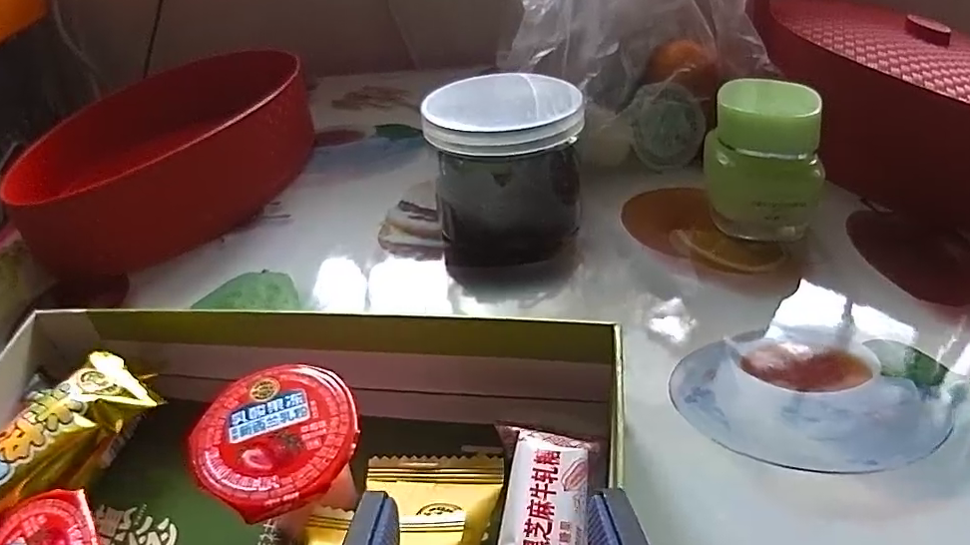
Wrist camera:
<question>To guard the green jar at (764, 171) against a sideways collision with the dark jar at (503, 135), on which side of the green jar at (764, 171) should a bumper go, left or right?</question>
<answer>left</answer>
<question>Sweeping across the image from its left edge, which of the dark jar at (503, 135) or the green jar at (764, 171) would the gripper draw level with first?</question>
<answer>the dark jar</answer>
